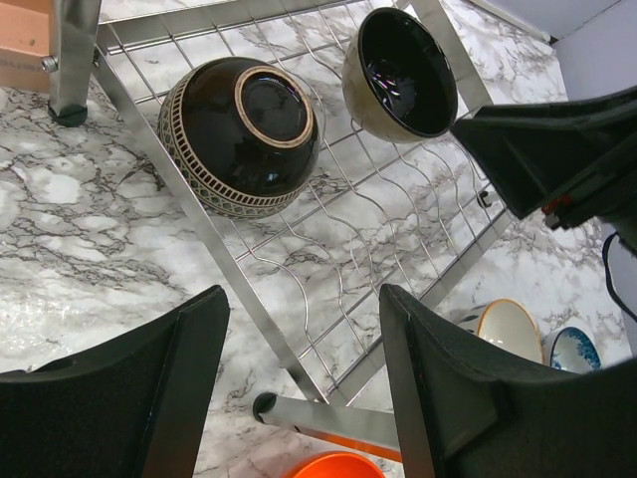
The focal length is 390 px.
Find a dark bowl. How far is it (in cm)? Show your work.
Pixel: (237, 126)
Opposite edges: (199, 67), (289, 202)
Size in the image = sqrt((289 - 199)^2 + (202 - 67)^2) = 162 px
Physical size: about 10.1 cm
Distance = focal length * physical size / size in the image = 390 * 10.1 / 162 = 24.3 cm
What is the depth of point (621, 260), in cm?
69.3
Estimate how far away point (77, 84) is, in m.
0.241
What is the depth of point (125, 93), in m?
0.234
